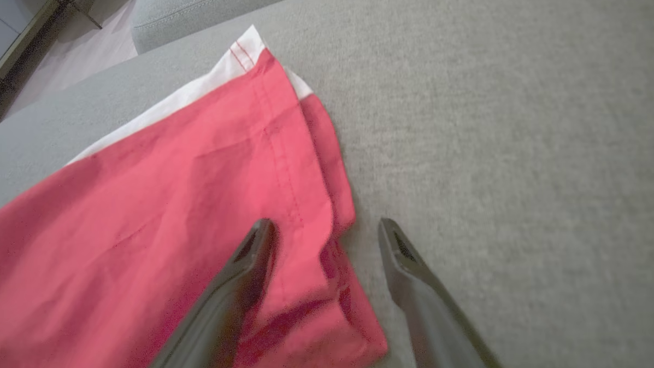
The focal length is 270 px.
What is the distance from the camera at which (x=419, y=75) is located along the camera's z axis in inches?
5.38

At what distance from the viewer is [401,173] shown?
0.373ft

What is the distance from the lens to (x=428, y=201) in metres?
0.106

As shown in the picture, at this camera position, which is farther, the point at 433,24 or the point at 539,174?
the point at 433,24

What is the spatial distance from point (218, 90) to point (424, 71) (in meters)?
0.123

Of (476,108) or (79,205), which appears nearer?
(476,108)

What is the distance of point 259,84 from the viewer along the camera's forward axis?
165mm

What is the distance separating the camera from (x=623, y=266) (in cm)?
8.1

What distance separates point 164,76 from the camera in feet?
0.684

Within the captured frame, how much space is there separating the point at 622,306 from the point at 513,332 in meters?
0.033

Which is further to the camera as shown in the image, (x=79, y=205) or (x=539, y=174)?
(x=79, y=205)

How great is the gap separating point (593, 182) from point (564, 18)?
0.092 meters

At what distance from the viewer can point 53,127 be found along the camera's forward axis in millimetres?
227

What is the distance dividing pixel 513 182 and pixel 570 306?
44mm

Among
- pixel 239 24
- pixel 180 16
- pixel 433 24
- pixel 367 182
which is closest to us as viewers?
pixel 367 182

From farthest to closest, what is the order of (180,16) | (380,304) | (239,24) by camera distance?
(180,16)
(239,24)
(380,304)

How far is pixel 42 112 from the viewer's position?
0.254 meters

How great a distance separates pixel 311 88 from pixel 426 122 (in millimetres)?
66

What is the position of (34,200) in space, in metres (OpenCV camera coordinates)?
(-0.184, 0.010, 0.158)

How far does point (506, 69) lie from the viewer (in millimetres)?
126

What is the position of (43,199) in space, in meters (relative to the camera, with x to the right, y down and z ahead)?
(-0.178, 0.009, 0.159)

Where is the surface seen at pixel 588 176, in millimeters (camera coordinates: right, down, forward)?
(94, -3, 96)

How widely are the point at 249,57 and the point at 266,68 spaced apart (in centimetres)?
1.9
